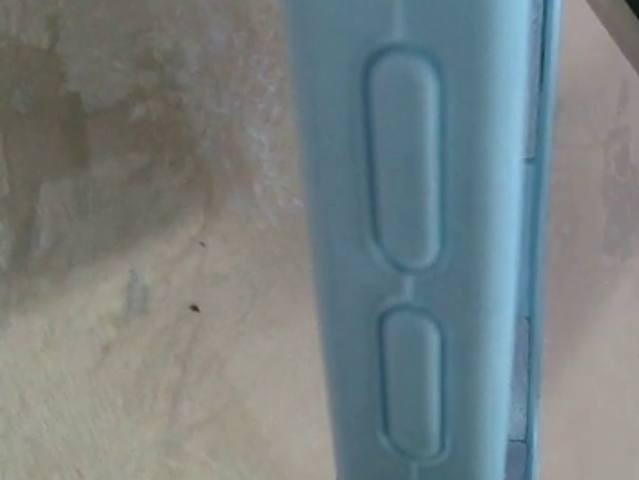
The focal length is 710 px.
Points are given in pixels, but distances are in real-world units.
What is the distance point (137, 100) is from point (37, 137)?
0.026 metres

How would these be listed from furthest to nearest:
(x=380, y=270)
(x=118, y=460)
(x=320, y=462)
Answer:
1. (x=320, y=462)
2. (x=118, y=460)
3. (x=380, y=270)

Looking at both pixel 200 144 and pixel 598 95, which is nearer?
pixel 200 144

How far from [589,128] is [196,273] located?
0.882 feet

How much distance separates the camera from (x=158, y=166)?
173mm

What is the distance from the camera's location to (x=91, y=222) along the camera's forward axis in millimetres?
160

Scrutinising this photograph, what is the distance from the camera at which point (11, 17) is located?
5.93 inches

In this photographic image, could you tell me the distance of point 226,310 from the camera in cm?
18.5

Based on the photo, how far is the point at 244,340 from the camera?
188mm

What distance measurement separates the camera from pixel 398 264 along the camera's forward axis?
42 mm

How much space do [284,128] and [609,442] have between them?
0.272m

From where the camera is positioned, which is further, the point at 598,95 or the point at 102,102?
the point at 598,95

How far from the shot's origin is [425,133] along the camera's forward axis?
0.039 meters

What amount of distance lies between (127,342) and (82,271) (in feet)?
0.062

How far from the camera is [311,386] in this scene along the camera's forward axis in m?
0.205

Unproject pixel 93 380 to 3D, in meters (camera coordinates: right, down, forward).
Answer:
(-0.048, 0.030, 0.158)

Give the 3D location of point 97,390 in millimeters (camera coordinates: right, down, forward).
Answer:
(-47, 32, 158)

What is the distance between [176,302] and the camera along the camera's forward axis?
0.572 feet

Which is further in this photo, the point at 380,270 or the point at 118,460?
the point at 118,460

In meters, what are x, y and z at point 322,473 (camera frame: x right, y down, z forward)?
(0.001, 0.068, 0.206)

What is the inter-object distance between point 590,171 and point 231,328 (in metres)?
0.257

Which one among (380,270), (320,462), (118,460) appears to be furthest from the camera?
(320,462)

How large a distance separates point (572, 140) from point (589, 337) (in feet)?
0.335
